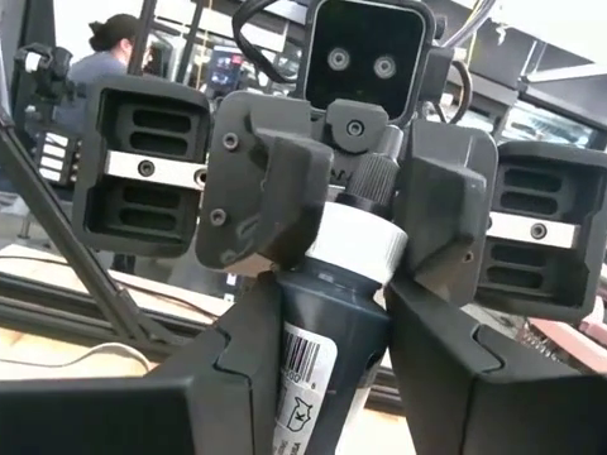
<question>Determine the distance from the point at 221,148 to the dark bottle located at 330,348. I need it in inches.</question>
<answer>It's about 2.8 in.</answer>
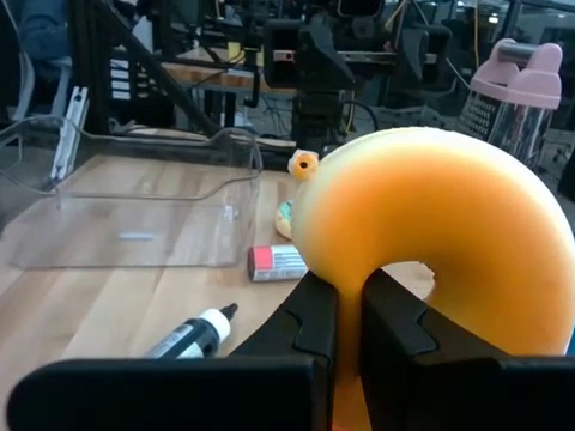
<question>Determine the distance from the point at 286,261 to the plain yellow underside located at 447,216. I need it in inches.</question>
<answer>It's about 11.9 in.</answer>
